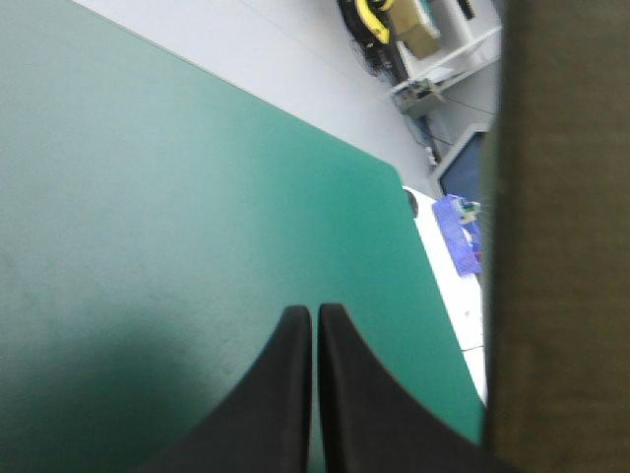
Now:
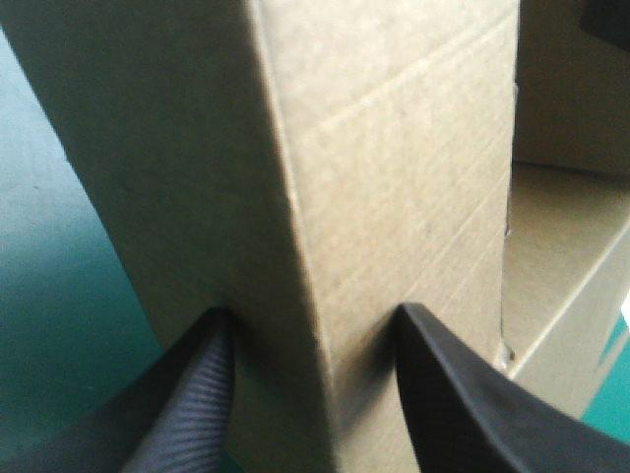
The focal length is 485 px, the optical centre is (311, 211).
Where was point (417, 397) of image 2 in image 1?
on the gripper
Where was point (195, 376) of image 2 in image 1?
on the gripper
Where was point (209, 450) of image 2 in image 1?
on the gripper
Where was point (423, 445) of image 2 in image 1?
on the gripper
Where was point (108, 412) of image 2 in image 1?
on the gripper
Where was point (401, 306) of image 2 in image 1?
on the gripper
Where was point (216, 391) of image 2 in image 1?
on the gripper
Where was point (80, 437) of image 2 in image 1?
on the gripper
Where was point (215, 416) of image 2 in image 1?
on the gripper
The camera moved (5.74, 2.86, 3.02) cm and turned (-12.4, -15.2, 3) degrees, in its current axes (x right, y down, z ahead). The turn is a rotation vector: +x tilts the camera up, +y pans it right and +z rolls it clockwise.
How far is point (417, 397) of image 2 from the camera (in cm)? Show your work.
In image 1: it moves with the camera, so can't triangulate
Depth by eye ≈ 10.0 cm
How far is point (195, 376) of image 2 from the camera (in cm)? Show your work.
In image 1: it moves with the camera, so can't triangulate
Depth by eye ≈ 8.6 cm
